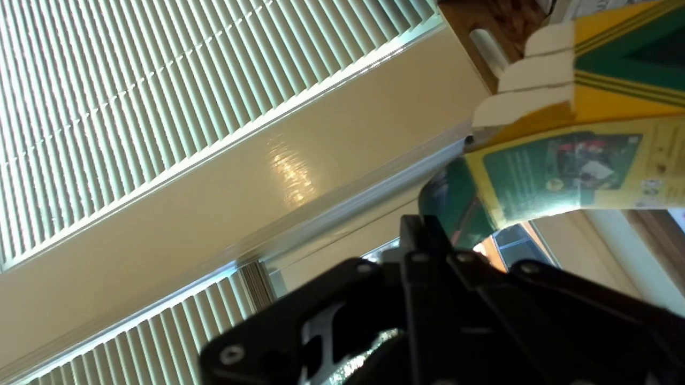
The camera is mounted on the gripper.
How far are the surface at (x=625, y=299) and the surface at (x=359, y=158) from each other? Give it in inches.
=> Roughly 16.4 in.
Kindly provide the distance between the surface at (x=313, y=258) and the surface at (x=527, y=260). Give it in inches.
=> That's roughly 17.6 in.
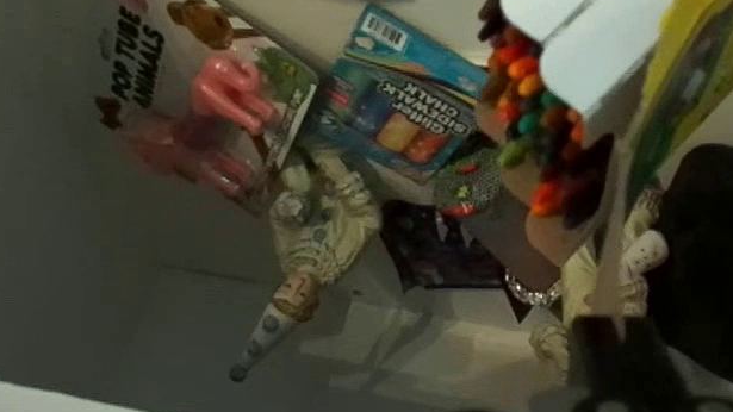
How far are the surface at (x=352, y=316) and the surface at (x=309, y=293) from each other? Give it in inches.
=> Roughly 8.2 in.
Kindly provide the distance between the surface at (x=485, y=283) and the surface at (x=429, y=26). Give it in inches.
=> That's roughly 10.0 in.
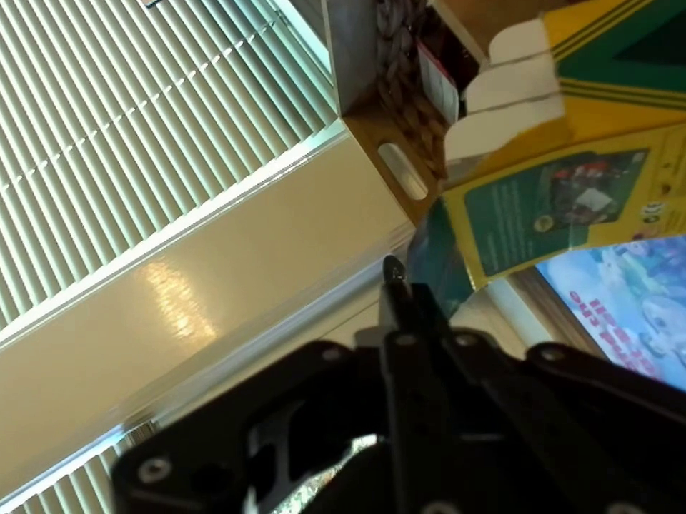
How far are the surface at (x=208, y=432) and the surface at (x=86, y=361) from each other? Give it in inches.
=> Roughly 21.7 in.
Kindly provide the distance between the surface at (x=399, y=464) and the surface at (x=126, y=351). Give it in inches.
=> That's roughly 21.9 in.
